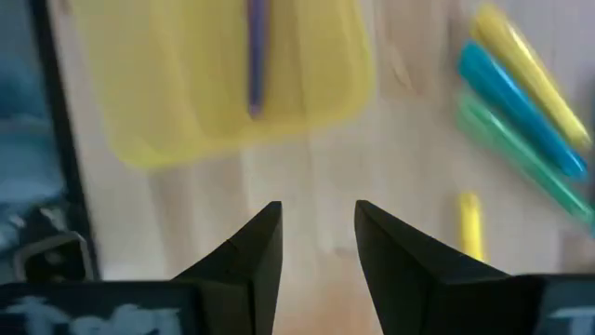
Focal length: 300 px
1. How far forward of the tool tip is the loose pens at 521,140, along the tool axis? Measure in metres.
0.052m.
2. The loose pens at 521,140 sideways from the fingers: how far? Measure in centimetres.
Right by 10.4cm.
